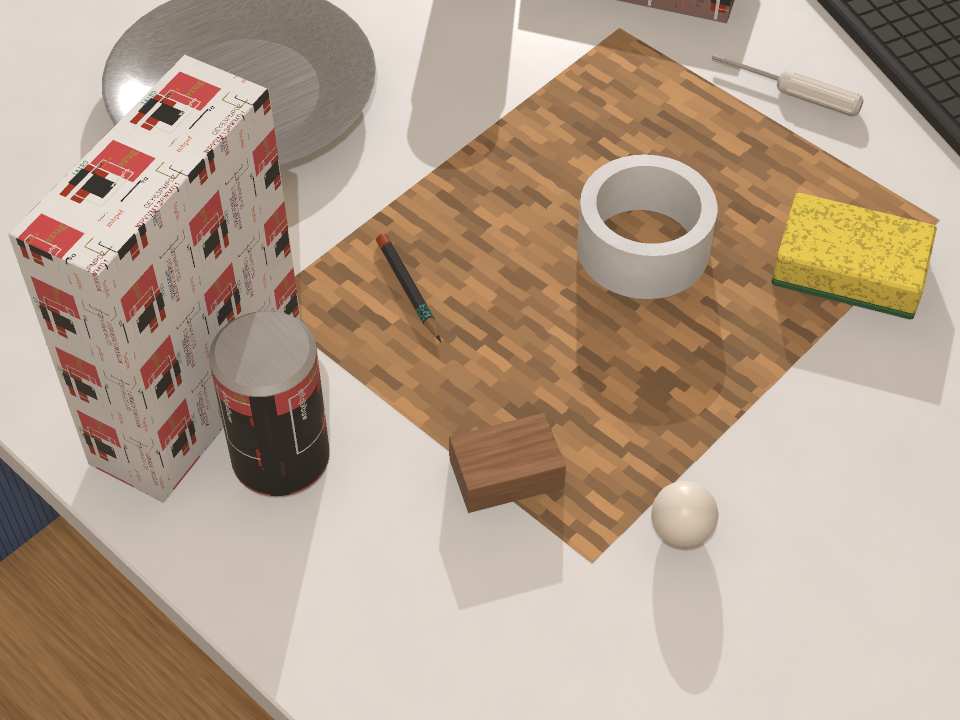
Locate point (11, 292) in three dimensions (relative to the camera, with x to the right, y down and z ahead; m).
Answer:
(-0.341, -0.049, 1.161)

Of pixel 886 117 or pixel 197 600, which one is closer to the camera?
pixel 197 600

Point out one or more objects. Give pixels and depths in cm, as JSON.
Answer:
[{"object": "ball", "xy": [684, 514], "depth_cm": 100.4}, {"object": "screwdriver", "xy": [809, 89], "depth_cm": 127.0}]

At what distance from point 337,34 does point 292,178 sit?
0.489 ft

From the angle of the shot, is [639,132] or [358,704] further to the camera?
[639,132]

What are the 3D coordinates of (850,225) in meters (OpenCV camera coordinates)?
(0.270, -0.098, 1.160)

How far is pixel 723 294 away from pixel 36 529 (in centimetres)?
121.7

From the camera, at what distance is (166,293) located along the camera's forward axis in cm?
94.3

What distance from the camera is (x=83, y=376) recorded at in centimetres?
97.1

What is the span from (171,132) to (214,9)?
1.395 ft

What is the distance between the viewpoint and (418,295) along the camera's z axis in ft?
3.77

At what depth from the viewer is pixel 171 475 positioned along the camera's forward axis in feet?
3.43

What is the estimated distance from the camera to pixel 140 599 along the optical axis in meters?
2.03

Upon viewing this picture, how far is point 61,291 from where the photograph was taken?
902mm

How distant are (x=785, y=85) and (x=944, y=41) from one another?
14.5cm

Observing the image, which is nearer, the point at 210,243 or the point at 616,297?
the point at 210,243

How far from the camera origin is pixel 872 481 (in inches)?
41.98

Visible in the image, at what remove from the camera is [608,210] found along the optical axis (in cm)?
119.8
